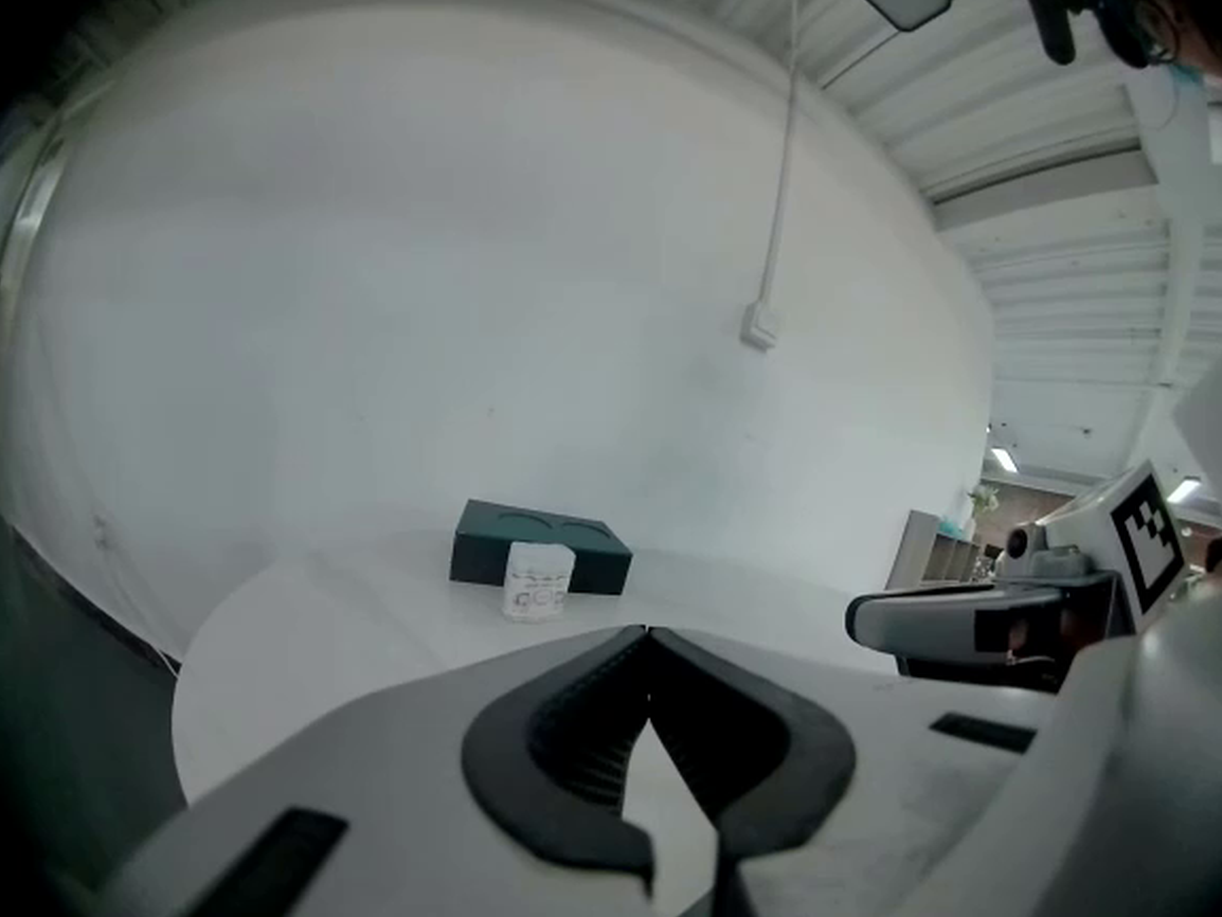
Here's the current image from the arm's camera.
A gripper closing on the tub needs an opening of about 6.9 cm.
